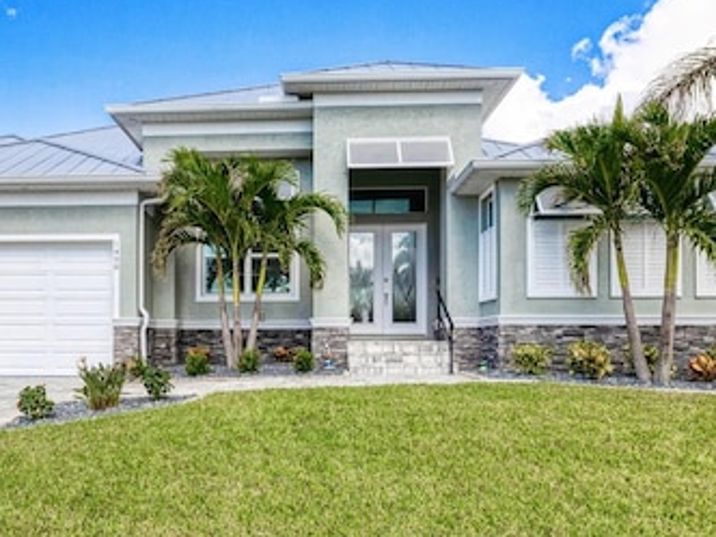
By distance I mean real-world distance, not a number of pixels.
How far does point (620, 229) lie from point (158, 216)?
9.47 m

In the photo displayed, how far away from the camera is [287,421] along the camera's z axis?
7.47m

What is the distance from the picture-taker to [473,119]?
604 inches

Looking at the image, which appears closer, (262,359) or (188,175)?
(188,175)

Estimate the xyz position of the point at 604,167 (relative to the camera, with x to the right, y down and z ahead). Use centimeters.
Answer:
(390, -161, 1168)

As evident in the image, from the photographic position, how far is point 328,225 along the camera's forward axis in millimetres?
14555

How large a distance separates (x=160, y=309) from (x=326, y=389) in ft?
20.8

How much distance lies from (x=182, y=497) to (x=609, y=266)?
1093cm

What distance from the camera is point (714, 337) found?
45.5 feet

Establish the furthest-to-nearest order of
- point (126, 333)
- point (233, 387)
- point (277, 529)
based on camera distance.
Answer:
point (126, 333) > point (233, 387) > point (277, 529)

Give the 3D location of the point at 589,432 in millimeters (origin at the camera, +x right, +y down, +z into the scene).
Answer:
(2355, 1726, 7267)

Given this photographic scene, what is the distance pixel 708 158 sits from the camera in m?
13.7

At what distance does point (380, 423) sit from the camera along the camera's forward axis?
291 inches

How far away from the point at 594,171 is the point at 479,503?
8050 mm

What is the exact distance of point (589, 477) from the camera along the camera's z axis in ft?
18.9

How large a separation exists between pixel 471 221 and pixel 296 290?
13.6 feet

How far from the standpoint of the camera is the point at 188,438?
667 cm

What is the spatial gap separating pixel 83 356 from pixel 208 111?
6249 millimetres

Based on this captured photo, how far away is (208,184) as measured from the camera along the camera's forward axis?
40.8 ft

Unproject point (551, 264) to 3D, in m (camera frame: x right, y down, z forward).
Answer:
(3.64, -0.04, 13.68)

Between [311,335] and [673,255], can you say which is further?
[311,335]

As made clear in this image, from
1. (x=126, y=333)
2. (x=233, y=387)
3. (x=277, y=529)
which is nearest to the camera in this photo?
(x=277, y=529)

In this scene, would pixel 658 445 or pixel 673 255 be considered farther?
pixel 673 255
